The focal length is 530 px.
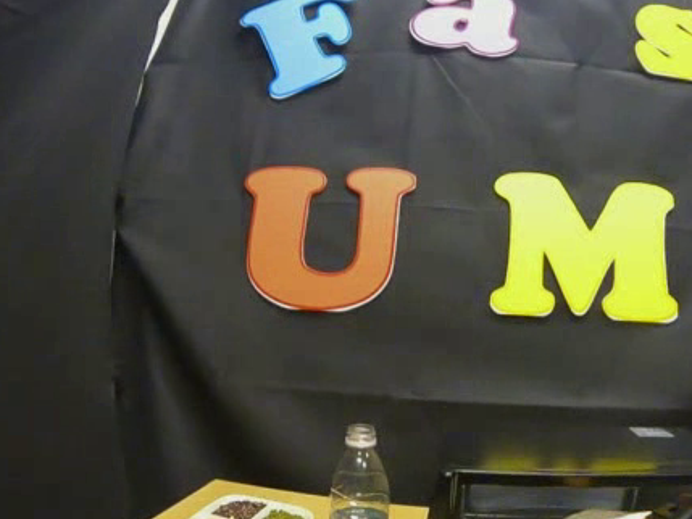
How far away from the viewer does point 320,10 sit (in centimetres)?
102.9

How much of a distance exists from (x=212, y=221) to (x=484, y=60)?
630 millimetres

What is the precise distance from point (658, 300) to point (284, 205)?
696mm

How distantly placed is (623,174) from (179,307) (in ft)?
2.813

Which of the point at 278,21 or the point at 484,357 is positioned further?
the point at 278,21

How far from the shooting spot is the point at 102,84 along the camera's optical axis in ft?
2.812

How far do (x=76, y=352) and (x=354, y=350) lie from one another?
493mm

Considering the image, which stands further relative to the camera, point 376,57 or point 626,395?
point 376,57

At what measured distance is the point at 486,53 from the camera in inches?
37.57

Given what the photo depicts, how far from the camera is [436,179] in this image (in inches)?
36.08

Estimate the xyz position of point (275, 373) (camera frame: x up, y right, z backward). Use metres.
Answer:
(-0.220, -0.128, -0.874)

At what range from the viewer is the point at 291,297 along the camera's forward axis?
2.965ft

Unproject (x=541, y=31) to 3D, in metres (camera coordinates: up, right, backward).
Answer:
(0.571, 0.374, -0.943)

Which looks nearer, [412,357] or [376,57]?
[412,357]

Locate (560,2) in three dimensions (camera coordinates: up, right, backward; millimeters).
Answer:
(684, 429, -955)

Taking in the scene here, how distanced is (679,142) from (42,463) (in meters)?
1.318

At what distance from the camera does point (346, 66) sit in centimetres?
99.1

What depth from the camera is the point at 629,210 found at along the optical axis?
82.5 cm

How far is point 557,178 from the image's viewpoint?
86.9cm

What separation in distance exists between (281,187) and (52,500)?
0.752 m

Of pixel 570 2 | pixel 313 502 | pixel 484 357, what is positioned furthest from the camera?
pixel 570 2

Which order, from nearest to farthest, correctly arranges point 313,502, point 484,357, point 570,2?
1. point 313,502
2. point 484,357
3. point 570,2

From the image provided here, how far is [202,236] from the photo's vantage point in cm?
94.0
